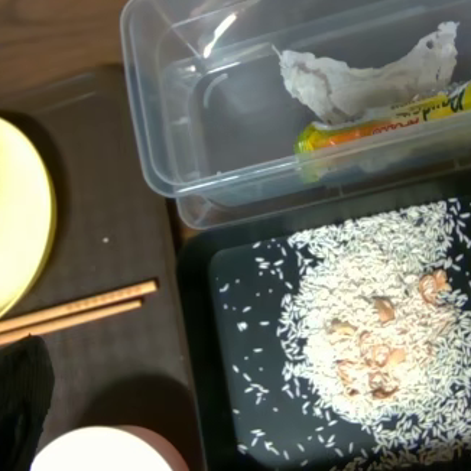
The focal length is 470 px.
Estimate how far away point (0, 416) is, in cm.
8.0
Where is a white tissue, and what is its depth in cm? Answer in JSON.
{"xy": [335, 88], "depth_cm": 33.2}
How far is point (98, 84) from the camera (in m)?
0.391
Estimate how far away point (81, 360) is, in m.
0.353
